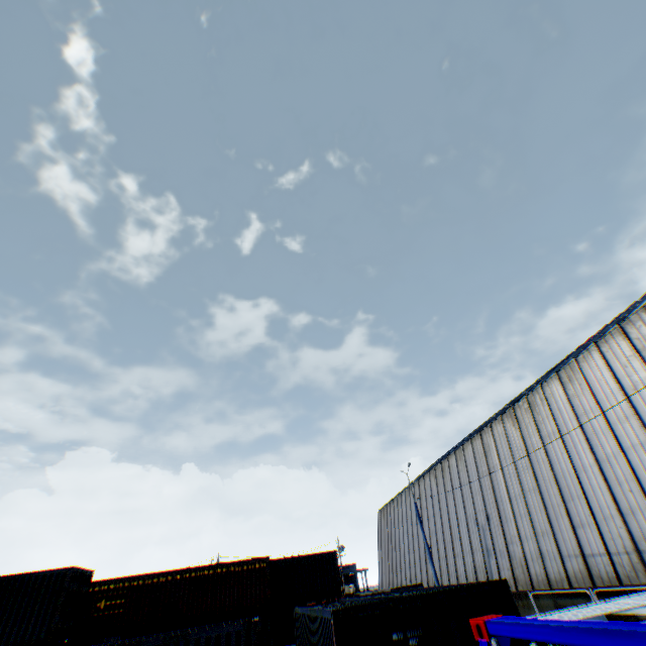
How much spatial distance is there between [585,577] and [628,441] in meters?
6.82

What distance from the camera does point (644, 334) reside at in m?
14.4

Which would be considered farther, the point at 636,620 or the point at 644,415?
the point at 644,415

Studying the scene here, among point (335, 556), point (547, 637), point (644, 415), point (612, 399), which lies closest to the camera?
point (547, 637)

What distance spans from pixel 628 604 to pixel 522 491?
21.5 metres

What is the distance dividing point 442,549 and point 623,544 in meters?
17.5

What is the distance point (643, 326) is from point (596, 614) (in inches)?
685

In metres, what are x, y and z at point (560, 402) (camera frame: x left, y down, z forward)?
(-13.41, 4.47, 18.22)

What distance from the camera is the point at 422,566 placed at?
30875 millimetres

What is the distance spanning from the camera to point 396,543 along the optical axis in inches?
1505

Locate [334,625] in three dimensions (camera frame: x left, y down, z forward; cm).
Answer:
(-30, 771, 824)

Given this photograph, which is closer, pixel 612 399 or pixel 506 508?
pixel 612 399

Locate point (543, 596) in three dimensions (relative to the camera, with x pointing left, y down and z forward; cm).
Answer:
(-1175, 1454, 1720)

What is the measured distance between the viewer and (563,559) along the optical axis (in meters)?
16.4

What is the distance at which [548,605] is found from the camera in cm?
1689

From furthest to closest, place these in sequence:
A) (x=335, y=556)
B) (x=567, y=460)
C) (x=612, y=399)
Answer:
(x=335, y=556)
(x=567, y=460)
(x=612, y=399)

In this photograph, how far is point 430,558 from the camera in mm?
22219

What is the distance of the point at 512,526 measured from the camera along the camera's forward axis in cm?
2025

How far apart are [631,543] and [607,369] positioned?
23.9 feet

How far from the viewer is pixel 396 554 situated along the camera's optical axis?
1480 inches

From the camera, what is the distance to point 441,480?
30.1m

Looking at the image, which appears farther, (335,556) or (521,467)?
(335,556)

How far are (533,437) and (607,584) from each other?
7.23m
